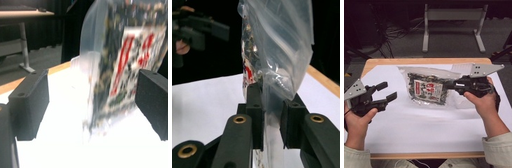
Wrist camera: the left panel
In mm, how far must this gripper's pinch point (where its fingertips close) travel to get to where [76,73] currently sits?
394

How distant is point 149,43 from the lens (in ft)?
0.658

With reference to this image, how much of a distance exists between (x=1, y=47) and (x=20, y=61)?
1.776 ft

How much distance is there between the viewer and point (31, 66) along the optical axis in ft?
6.813

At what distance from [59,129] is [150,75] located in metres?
0.302

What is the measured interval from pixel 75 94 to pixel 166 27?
0.326m

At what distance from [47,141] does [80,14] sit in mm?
1271

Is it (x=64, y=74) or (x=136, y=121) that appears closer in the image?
(x=136, y=121)

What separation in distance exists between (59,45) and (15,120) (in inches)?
117.07

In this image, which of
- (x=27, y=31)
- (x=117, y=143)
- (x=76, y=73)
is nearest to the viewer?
(x=117, y=143)

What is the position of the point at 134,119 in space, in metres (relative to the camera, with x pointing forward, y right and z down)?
(0.409, 0.135, 0.095)

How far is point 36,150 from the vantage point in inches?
12.06

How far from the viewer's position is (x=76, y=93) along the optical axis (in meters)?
0.489

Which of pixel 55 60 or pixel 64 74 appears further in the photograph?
pixel 55 60

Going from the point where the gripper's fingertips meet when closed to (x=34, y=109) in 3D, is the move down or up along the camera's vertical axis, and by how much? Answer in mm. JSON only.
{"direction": "down", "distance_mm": 18}

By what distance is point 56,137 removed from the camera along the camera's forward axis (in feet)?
1.107

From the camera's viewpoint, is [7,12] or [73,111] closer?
[73,111]

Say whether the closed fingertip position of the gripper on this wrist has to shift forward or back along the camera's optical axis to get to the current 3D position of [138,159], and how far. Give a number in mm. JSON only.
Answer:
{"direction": "forward", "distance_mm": 201}

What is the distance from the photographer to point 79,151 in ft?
1.028

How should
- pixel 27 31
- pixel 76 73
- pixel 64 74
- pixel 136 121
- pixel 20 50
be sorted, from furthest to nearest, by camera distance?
pixel 27 31
pixel 20 50
pixel 64 74
pixel 76 73
pixel 136 121

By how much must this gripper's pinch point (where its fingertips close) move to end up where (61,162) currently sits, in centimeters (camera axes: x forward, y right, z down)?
(18.3, -4.7, 15.5)

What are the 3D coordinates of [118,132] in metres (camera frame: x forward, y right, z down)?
(0.365, 0.083, 0.117)

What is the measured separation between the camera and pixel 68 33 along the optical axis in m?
1.502

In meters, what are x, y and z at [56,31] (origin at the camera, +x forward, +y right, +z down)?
(2.695, -0.491, -0.939)

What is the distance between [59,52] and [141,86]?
263.2cm

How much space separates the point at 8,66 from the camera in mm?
2006

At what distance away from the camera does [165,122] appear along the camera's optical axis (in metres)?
0.079
